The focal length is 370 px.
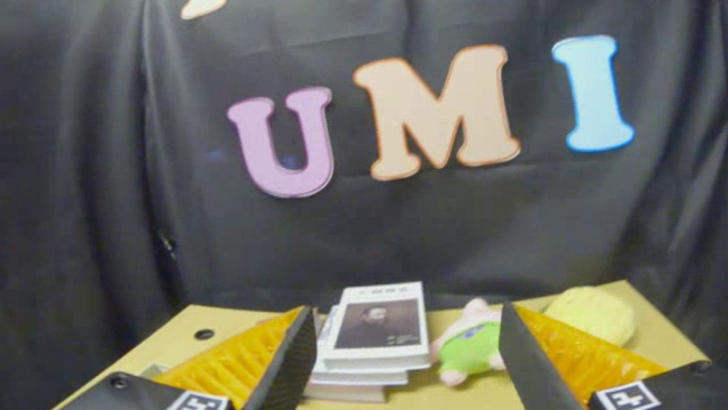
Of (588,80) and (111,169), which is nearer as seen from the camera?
(588,80)

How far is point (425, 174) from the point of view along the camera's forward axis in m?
0.91

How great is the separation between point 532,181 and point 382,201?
0.38 m

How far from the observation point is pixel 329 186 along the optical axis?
0.98 metres

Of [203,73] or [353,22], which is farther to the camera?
[203,73]

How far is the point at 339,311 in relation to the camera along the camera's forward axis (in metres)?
0.69

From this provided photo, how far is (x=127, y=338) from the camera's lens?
2.839 feet

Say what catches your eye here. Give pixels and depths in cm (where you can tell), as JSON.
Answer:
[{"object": "rounded yellow plush", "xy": [593, 312], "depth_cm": 52.7}, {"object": "black cloth wall", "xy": [38, 199]}]

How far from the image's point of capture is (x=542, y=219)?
0.85 metres

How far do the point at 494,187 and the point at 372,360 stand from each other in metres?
0.56

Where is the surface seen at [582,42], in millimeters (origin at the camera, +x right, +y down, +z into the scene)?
(527, -447, 718)

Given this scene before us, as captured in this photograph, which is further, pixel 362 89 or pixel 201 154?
pixel 201 154

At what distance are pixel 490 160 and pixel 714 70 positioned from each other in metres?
0.71

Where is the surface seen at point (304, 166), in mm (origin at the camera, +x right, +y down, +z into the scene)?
(-160, -115, 980)

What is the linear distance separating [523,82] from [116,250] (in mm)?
1215

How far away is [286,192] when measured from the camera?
1007 mm

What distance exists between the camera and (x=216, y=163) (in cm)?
103.8

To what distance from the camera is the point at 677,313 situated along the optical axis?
0.78 metres
